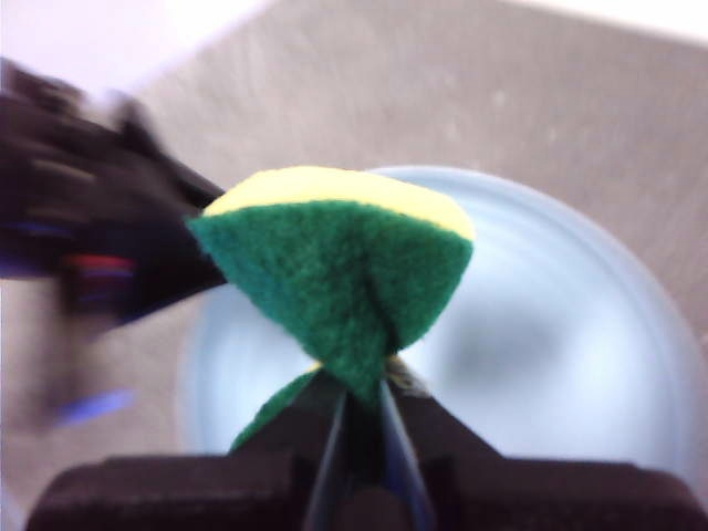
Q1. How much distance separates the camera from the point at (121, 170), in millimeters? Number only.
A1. 207

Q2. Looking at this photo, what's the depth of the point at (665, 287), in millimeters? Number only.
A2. 386

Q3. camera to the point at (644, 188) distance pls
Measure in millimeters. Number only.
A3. 448

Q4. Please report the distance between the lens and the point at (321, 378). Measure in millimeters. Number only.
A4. 109

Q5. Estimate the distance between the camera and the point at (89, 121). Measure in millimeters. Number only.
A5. 217

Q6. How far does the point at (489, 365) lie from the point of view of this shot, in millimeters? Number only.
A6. 359

